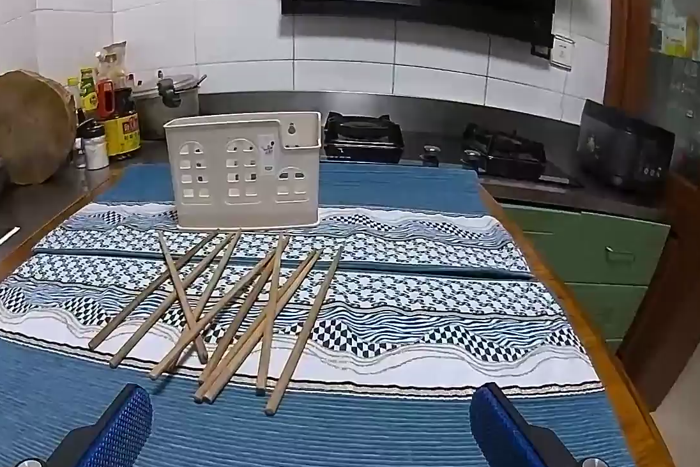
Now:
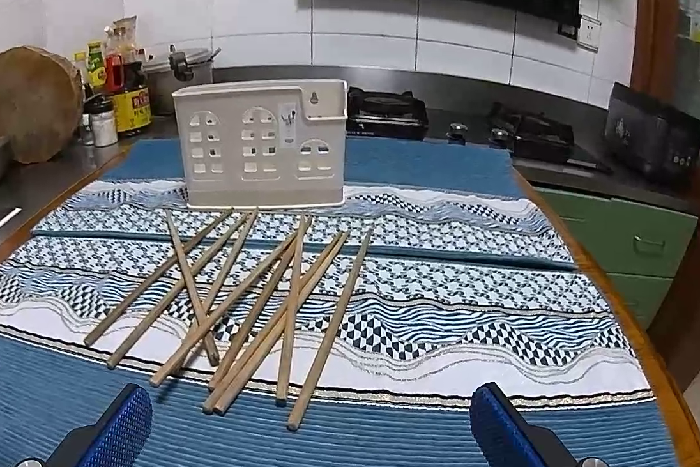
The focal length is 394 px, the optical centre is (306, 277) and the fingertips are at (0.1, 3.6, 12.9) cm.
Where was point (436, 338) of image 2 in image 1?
[396, 339]
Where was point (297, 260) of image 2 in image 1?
[276, 275]
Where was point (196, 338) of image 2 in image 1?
[187, 341]
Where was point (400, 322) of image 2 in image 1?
[365, 326]
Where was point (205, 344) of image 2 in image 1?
[196, 345]
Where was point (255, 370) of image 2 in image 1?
[239, 367]
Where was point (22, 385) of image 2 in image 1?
[29, 384]
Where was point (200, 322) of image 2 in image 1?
[191, 327]
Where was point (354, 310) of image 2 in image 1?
[325, 316]
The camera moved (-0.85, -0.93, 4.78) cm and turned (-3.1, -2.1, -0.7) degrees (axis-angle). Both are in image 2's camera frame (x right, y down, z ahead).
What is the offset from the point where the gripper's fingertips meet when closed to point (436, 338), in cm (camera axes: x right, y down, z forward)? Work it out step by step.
Match in image 1: (396, 339)
Lens distortion: too large to triangulate
Estimated depth ≈ 28.4 cm
Right of the camera ≈ 9.8 cm
Down from the camera ≈ 4.6 cm
From the fingertips = (right, down, depth) − fingertips = (9.8, 4.6, 28.4) − (0.1, 3.6, 12.9) = (9.7, 1.0, 15.5) cm
If I closed now, would that point be between the fingertips? no
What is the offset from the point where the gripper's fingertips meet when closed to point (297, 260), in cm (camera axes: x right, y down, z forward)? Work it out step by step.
Match in image 1: (276, 275)
Lens distortion: small
Corrected for the turn = (276, 275) rotated by (3.1, 2.1, 0.7) degrees = (291, 253)
Shift in y = 253 − 260 = -7 px, too small to triangulate
Estimated depth ≈ 35.2 cm
Right of the camera = (x − centre x) × depth ÷ focal length = (297 − 306) × 35.2 ÷ 394 = -0.8 cm
Down from the camera = (y − centre y) × depth ÷ focal length = (260 − 277) × 35.2 ÷ 394 = -1.5 cm
From the fingertips = (right, down, depth) − fingertips = (-0.8, -1.5, 35.2) − (0.1, 3.6, 12.9) = (-0.9, -5.1, 22.3) cm
If I closed now, would that point be between the fingertips? no
